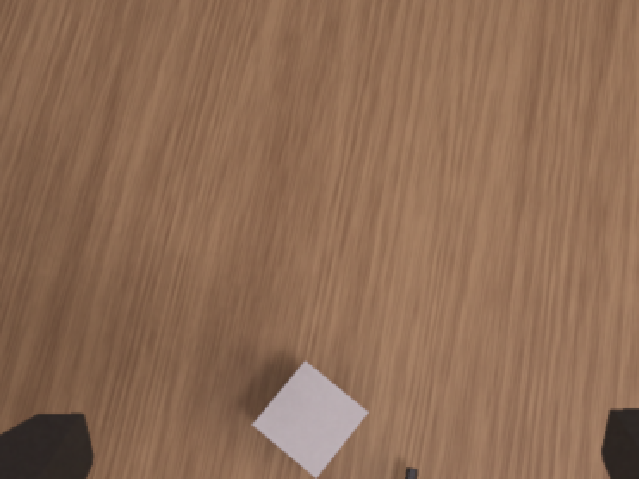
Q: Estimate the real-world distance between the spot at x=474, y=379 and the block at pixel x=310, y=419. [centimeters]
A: They're about 9 cm apart.
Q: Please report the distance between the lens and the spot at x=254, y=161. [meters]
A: Roughly 0.37 m.
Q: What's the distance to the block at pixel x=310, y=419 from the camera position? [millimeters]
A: Its depth is about 296 mm.
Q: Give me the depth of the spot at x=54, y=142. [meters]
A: About 0.38 m.
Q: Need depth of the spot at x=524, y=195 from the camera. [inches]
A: Roughly 14 in.
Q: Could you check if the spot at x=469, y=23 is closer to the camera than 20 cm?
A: No.
